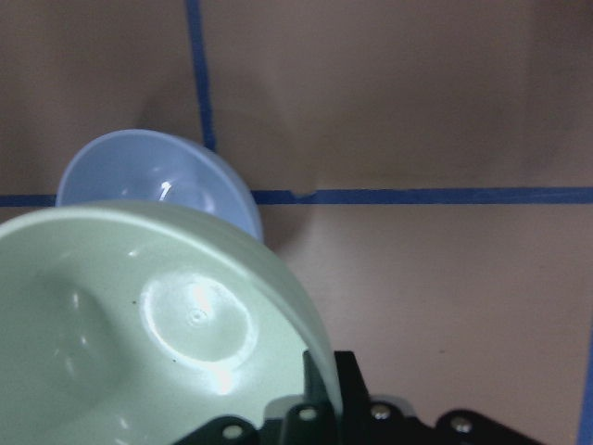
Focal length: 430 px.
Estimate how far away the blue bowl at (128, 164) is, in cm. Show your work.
Real size ≈ 10.8 cm
Edge pixels: (70, 162), (249, 193)
Apparent size = sqrt((249 - 70)^2 + (193 - 162)^2) = 182 px
Depth = focal length * real size / apparent size = 430 * 10.8 / 182 = 25.5 cm
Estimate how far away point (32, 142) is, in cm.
32.3
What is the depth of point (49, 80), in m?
0.304
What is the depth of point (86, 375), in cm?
17.0
